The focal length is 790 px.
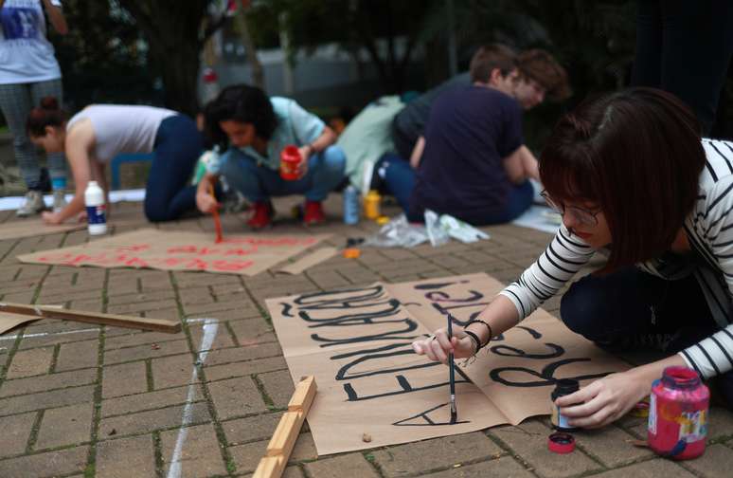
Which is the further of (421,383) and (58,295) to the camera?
(58,295)

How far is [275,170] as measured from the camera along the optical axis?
4.53 m

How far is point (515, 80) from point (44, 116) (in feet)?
9.08

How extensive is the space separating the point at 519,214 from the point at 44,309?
2.65 meters

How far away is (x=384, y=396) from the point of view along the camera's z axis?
6.60 feet

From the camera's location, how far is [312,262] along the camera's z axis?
364 cm

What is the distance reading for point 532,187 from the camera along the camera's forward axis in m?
4.65

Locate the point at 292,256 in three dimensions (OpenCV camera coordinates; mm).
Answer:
(-359, 85, 3793)

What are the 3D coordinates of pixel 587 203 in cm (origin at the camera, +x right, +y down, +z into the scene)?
(44, -7, 158)

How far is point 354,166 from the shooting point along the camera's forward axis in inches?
214

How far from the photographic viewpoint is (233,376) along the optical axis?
2.23m

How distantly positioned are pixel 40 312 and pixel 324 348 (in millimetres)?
1106

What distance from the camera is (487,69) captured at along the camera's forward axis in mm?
4340

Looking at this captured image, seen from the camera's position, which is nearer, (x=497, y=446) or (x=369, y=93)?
(x=497, y=446)

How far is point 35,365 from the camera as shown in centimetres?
239

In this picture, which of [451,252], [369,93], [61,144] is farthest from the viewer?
[369,93]

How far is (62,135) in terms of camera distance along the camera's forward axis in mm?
4766

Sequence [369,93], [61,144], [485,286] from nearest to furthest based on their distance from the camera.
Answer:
[485,286], [61,144], [369,93]

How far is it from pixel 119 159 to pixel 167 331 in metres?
4.11

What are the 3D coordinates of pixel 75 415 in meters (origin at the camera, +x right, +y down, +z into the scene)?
(-0.74, 0.45, 2.00)

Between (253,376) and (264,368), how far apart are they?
70 mm

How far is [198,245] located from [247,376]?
2.02 m

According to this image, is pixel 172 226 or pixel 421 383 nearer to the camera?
pixel 421 383
